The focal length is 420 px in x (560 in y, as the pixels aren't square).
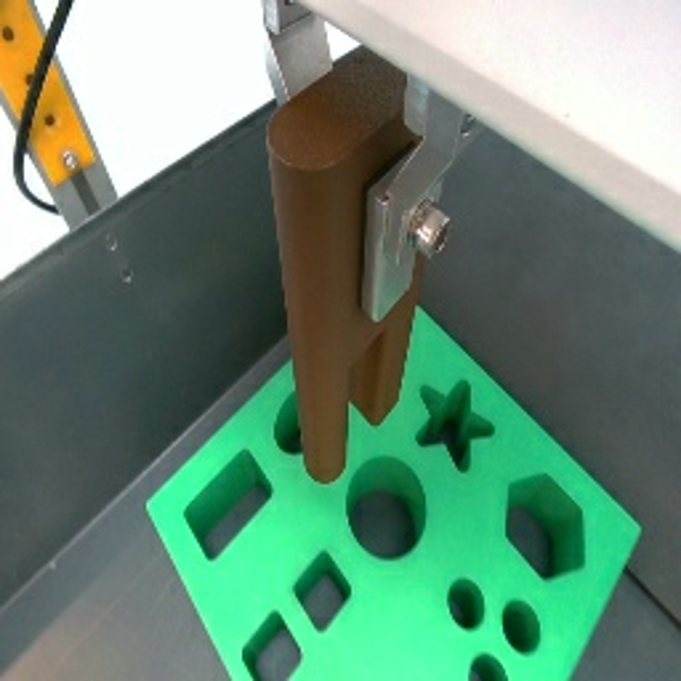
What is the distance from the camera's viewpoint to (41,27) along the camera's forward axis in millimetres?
243

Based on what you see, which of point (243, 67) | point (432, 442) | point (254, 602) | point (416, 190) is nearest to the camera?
point (416, 190)

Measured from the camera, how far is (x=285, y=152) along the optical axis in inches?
4.15

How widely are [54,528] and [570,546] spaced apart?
36.4 cm

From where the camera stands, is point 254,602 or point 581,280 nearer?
point 254,602

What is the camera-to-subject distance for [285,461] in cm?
28.6

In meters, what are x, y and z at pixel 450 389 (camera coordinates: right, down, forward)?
(0.088, 0.028, 0.310)

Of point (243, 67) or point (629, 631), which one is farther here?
point (243, 67)

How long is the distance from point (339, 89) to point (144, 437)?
28.3cm

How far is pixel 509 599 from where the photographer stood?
245 mm

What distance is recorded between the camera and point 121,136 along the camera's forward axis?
1.823 feet

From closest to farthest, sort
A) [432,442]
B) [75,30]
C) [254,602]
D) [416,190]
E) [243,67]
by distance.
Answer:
[416,190] → [254,602] → [432,442] → [75,30] → [243,67]

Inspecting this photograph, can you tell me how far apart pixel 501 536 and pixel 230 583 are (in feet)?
0.561

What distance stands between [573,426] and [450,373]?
3.76 inches

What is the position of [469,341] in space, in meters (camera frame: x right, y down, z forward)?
(0.116, 0.001, 0.351)

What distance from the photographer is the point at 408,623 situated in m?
0.241

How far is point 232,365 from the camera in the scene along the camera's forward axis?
36.5 cm

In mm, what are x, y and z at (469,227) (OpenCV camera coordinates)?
(115, -71, 349)

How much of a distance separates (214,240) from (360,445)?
0.524 feet

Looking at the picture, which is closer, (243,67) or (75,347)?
(75,347)

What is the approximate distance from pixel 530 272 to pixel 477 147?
3.53 inches

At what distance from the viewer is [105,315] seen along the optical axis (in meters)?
0.280

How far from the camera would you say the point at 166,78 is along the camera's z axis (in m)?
0.578
